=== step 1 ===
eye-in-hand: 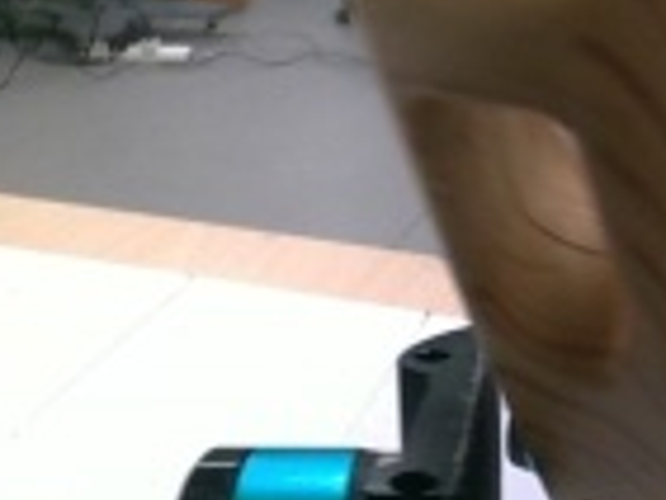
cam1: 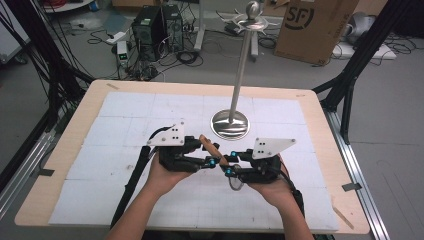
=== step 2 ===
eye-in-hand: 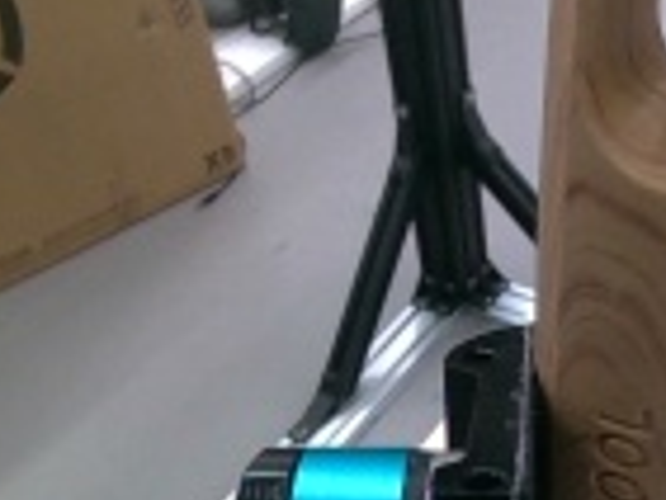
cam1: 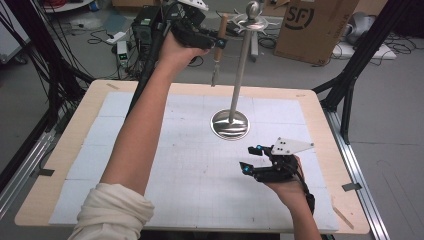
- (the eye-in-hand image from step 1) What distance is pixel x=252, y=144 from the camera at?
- about 2.63 metres
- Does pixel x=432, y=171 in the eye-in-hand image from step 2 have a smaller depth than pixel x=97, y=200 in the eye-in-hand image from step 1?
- yes
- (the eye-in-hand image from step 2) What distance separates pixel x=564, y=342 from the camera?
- about 0.09 metres
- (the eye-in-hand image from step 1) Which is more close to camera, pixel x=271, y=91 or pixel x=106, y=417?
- pixel x=106, y=417
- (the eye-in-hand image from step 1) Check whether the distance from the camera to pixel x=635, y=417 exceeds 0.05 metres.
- yes
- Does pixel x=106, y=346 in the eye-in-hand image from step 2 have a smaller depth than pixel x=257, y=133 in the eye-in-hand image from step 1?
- yes
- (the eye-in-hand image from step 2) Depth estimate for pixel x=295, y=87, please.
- about 2.25 metres
